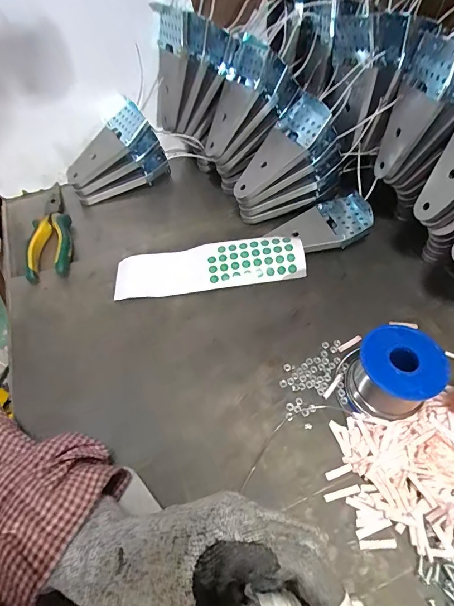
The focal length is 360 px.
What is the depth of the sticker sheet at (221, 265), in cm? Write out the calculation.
Endpoints: (115, 282), (305, 255)
True size ~ 22.6 cm
Size in the image = sqrt((305 - 115)**2 + (282 - 255)**2) = 192 px
Depth = focal length * true size / size in the image = 360 * 22.6 / 192 = 42.4 cm
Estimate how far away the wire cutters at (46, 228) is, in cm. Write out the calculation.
Endpoints: (58, 185), (58, 275)
True size ~ 11.9 cm
Size in the image = 275 - 185 = 90 px
Depth = focal length * true size / size in the image = 360 * 11.9 / 90 = 47.6 cm
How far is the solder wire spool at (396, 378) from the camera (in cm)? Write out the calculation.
Endpoints: (344, 373), (450, 373)
True size ~ 9.1 cm
Size in the image = 450 - 344 = 106 px
Depth = focal length * true size / size in the image = 360 * 9.1 / 106 = 30.9 cm
